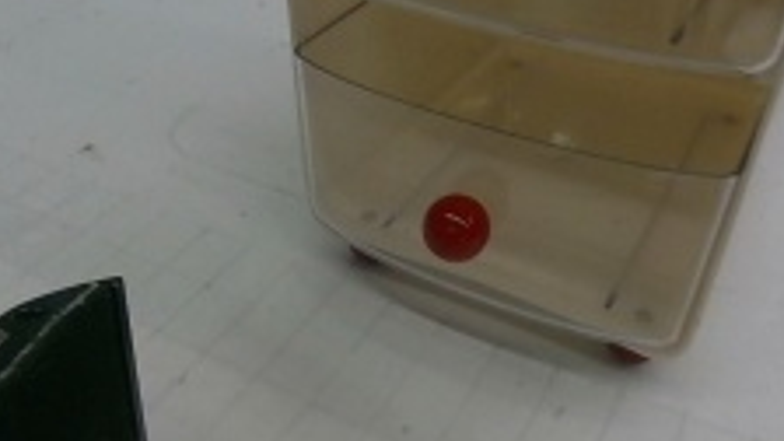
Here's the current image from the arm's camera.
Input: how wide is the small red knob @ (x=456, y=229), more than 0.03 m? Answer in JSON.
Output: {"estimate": false}
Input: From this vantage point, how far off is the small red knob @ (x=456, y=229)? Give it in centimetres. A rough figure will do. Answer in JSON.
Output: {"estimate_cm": 19}
